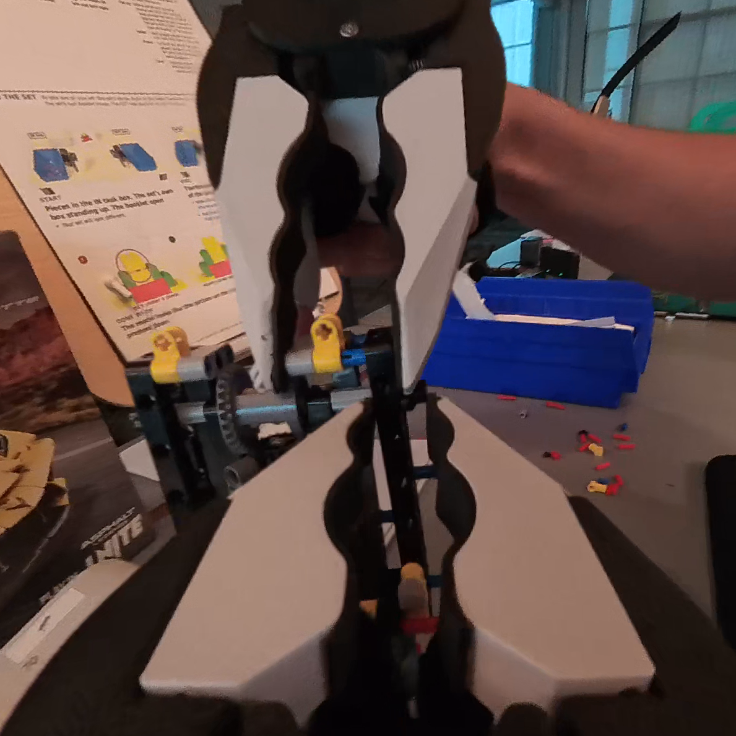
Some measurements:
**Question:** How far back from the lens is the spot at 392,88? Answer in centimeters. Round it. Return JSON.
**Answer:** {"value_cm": 18}

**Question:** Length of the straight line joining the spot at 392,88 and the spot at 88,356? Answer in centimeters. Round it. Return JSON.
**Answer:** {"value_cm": 35}

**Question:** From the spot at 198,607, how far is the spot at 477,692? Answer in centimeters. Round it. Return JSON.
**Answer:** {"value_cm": 4}

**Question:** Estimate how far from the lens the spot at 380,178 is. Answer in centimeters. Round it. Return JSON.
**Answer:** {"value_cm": 19}

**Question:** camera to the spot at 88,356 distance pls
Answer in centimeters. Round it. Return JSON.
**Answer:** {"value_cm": 43}

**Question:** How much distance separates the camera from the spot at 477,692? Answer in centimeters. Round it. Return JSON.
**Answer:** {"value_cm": 7}

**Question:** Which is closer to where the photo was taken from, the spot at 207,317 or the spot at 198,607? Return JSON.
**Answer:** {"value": "spot at 198,607"}

